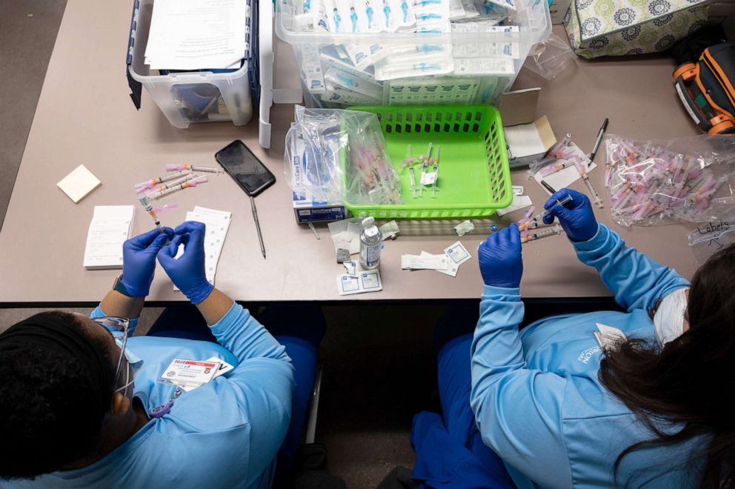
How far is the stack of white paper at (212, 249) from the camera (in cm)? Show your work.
Edge pixels: (229, 211), (210, 283)
True span across the view ≈ 19.7 cm
Apparent span = √((229 − 210)² + (283 − 211)²) = 74 px
Focal length ≈ 450 px
Depth = focal length × true span / apparent span = 450 × 19.7 / 74 = 119.8 cm
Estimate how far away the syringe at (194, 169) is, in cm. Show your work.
Edge pixels: (165, 167), (222, 170)
True span across the view ≈ 16.2 cm
Apparent span = √((222 − 165)² + (170 − 167)²) = 57 px
Depth = focal length × true span / apparent span = 450 × 16.2 / 57 = 127.9 cm
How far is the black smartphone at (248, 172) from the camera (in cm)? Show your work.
Edge pixels: (224, 146), (265, 190)
True span across the view ≈ 17.2 cm
Apparent span = √((265 − 224)² + (190 − 146)²) = 60 px
Depth = focal length × true span / apparent span = 450 × 17.2 / 60 = 129.0 cm
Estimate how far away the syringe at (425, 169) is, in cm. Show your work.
Edge pixels: (430, 142), (420, 194)
True span across the view ≈ 15.7 cm
Apparent span = √((430 − 420)² + (194 − 142)²) = 53 px
Depth = focal length × true span / apparent span = 450 × 15.7 / 53 = 133.3 cm
